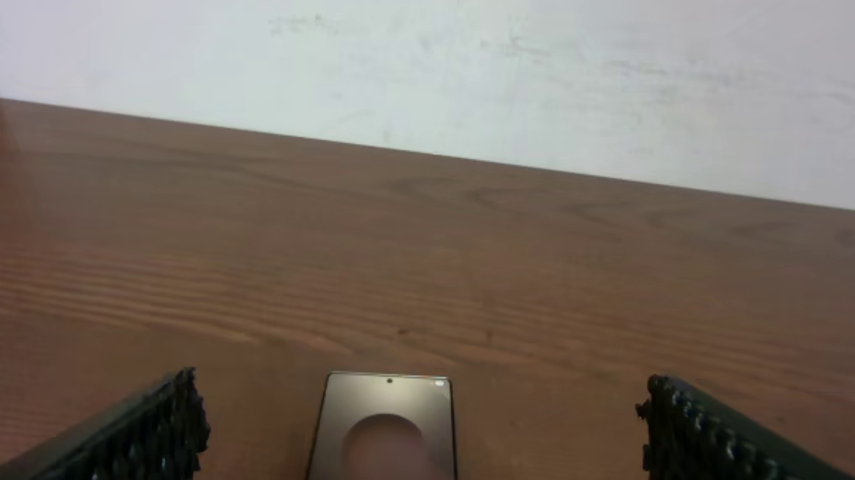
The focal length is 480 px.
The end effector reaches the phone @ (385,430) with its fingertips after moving 28 mm left, 146 mm down and 121 mm forward.
